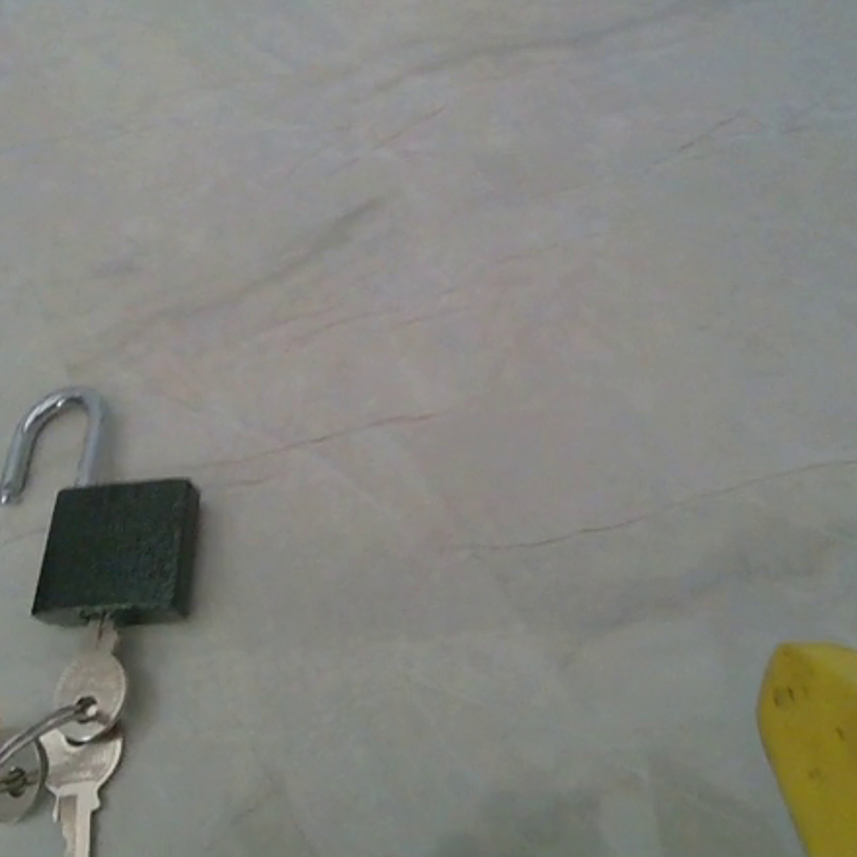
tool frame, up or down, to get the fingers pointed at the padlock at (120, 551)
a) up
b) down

b

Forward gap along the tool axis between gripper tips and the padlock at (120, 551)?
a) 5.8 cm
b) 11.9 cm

a

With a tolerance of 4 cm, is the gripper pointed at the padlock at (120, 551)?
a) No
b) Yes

a

